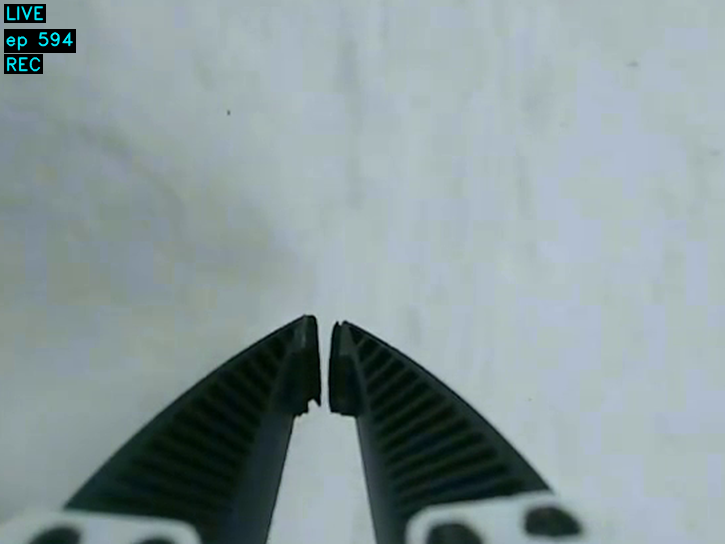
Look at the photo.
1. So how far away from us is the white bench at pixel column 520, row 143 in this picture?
approximately 143 mm
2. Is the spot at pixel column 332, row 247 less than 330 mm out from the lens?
yes
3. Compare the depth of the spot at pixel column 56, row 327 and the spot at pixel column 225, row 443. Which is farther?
the spot at pixel column 56, row 327
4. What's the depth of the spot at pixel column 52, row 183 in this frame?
approximately 137 mm
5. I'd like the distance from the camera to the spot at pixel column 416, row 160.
approximately 142 mm
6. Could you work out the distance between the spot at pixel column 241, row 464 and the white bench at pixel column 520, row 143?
approximately 97 mm
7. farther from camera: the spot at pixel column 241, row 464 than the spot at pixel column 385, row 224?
no
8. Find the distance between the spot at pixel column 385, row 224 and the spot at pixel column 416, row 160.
approximately 17 mm
